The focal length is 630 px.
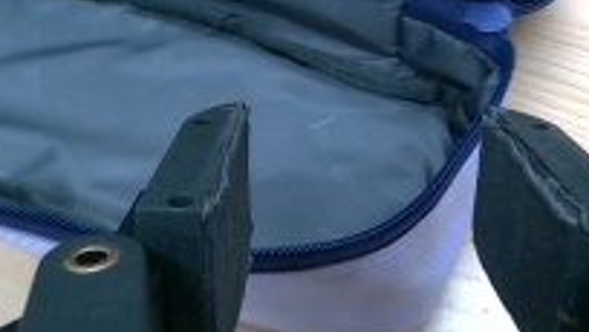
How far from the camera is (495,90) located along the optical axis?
165 millimetres

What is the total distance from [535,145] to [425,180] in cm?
8.9

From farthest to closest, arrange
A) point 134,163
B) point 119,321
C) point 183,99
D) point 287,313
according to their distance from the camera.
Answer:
point 183,99 > point 134,163 > point 287,313 > point 119,321

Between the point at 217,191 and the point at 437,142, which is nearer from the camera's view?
the point at 217,191

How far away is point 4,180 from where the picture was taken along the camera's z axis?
17.6 cm

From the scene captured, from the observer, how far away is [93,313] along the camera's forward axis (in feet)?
0.205

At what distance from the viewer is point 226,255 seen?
8.3 centimetres

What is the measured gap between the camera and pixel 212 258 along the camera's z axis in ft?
0.247

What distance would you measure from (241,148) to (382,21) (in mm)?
108

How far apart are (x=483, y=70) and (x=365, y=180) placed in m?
0.045

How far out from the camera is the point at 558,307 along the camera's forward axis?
77 mm

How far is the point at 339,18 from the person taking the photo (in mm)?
197

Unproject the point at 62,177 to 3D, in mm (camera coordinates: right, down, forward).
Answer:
(-64, 3, 177)

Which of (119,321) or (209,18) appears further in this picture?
(209,18)

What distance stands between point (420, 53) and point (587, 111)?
0.198 ft

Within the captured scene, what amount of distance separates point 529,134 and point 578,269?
0.025m

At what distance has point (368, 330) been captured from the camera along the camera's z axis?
0.495 ft

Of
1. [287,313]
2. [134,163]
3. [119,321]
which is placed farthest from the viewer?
[134,163]

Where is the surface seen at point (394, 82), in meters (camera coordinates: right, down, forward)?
(0.032, -0.027, 0.200)

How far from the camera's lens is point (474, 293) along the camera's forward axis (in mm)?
166

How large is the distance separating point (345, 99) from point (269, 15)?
4.0cm

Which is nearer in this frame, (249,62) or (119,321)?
(119,321)

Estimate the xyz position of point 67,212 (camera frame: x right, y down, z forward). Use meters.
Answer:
(-0.060, 0.012, 0.169)
